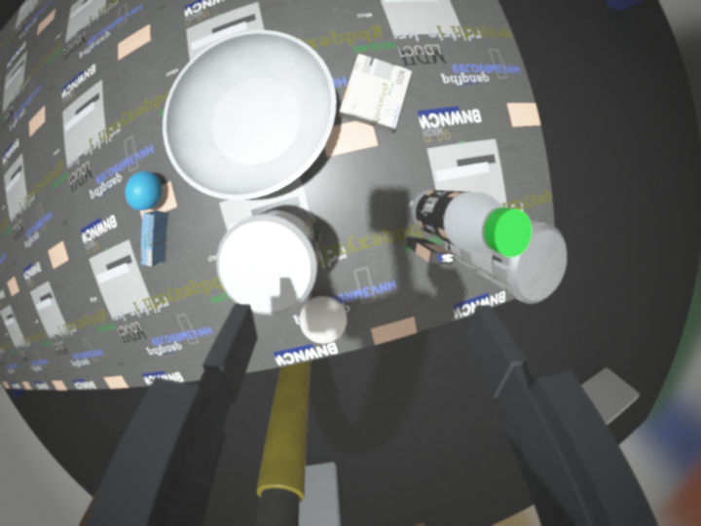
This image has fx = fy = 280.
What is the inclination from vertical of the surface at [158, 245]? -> 0 deg
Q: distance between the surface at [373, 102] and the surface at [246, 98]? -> 0.129 metres
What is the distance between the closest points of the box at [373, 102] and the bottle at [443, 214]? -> 0.071 metres
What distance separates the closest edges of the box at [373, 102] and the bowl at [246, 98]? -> 0.010 metres
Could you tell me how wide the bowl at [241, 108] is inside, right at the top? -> 0.155 metres
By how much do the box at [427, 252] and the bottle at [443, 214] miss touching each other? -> 0.007 metres
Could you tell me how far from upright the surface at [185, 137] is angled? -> 35 deg
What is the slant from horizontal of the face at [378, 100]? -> 0 deg
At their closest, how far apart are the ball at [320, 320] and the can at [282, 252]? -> 0.033 metres
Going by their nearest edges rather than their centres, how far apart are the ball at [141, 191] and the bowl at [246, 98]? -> 0.040 metres
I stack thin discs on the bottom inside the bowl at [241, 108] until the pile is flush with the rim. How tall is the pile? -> 0.045 metres
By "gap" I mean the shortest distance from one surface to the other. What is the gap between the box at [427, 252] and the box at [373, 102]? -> 0.111 metres
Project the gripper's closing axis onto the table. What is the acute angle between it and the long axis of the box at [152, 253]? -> 78 deg
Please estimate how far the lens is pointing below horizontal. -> 74 deg
